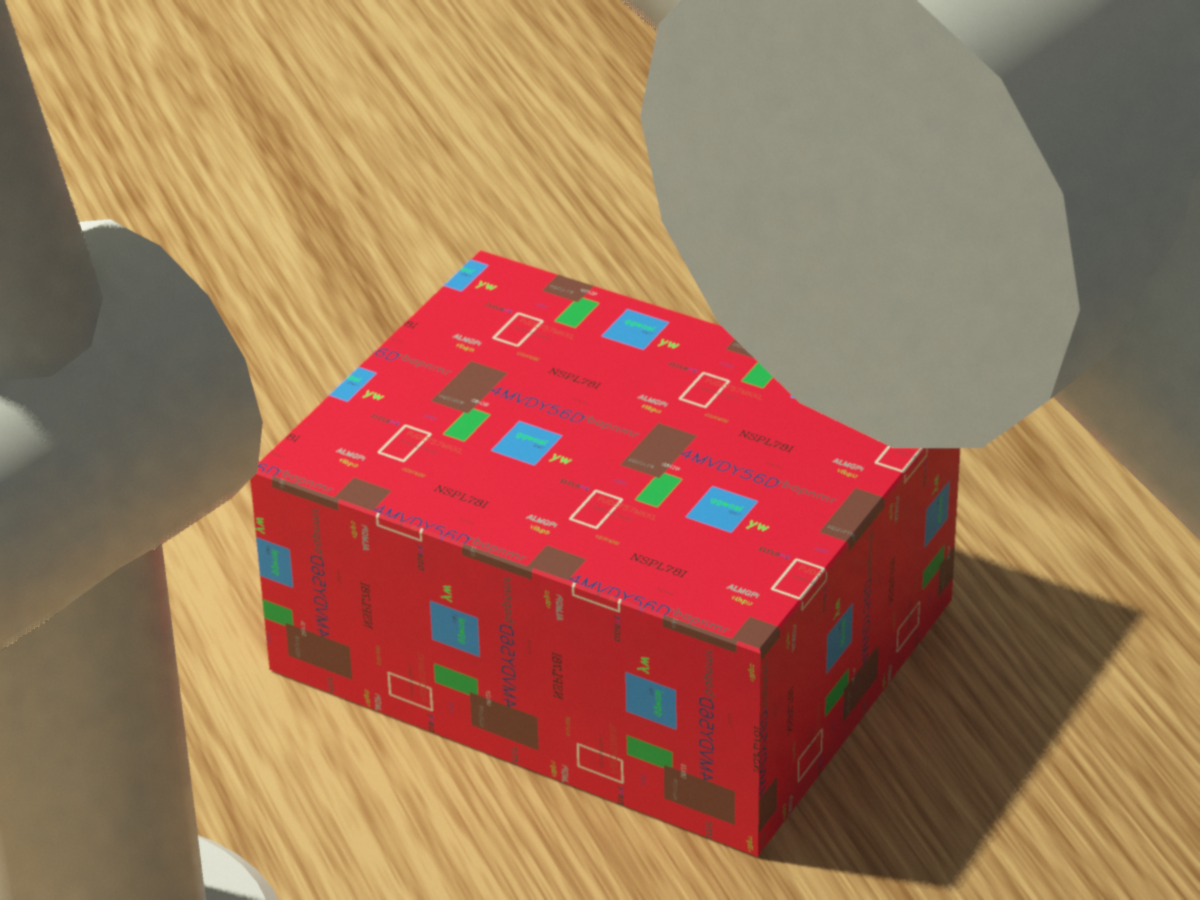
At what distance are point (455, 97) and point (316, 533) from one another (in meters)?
0.33

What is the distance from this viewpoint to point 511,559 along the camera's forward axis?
0.93 meters

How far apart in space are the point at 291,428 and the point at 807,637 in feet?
0.79

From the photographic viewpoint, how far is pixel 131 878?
32.73 inches

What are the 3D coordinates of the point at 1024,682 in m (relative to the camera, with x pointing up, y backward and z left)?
(-0.067, -1.002, -0.122)

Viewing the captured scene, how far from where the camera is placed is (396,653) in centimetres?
97.7

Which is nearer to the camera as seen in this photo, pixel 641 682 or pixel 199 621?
pixel 641 682

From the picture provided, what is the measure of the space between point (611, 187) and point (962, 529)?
0.718ft

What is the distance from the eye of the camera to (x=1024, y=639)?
3.336 feet

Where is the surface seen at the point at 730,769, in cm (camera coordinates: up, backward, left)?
(-8.6, -93.2, -3.5)

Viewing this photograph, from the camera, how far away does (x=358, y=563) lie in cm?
96.4

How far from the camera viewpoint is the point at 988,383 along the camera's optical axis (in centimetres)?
45.9

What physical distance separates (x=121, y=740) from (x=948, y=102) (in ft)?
1.36

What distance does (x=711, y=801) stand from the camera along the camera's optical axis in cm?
94.3

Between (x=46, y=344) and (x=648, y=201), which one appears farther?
(x=648, y=201)

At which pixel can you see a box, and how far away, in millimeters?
(601, 550), 935 millimeters

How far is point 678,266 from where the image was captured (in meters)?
1.17

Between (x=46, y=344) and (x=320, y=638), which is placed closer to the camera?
(x=46, y=344)
